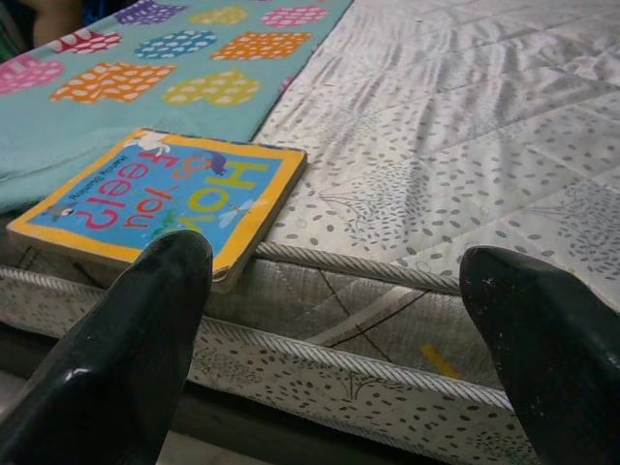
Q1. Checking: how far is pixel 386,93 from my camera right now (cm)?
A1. 47.8 centimeters

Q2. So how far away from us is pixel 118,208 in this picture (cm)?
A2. 32.0 centimeters

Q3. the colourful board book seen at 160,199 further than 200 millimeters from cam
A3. Yes

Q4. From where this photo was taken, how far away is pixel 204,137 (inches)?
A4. 16.4 inches

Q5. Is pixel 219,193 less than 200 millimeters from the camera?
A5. No

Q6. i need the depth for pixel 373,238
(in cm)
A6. 29.4 centimeters

